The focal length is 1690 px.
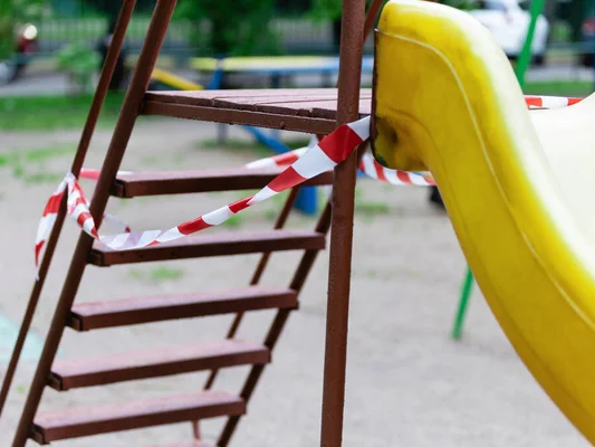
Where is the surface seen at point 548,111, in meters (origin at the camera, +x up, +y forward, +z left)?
(0.27, 4.12, -0.61)

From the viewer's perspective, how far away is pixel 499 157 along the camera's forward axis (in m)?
2.94

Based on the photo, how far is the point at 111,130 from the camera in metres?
21.5

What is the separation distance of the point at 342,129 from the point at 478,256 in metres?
0.55

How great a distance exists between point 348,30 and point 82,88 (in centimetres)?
2442

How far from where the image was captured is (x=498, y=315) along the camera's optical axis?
298cm

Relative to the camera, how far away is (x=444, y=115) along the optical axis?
3107mm

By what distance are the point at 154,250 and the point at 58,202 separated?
0.57 meters

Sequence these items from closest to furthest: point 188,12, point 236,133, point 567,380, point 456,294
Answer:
1. point 567,380
2. point 456,294
3. point 236,133
4. point 188,12

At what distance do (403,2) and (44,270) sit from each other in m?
2.30

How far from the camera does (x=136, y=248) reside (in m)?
4.63

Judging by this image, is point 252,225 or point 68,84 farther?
point 68,84

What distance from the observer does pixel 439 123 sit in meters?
3.13

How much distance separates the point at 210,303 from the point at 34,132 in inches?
633

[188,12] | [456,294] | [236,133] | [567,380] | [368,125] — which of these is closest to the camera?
[567,380]

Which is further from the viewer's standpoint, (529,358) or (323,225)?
(323,225)

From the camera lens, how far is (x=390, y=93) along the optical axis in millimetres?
3298

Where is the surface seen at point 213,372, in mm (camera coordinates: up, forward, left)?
(-547, 6213, 307)

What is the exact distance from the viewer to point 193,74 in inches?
1243

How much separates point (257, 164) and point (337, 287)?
222 cm

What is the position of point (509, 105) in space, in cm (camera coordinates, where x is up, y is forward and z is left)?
(21, 302, -38)

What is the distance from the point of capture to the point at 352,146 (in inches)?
134

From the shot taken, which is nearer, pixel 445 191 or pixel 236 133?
pixel 445 191
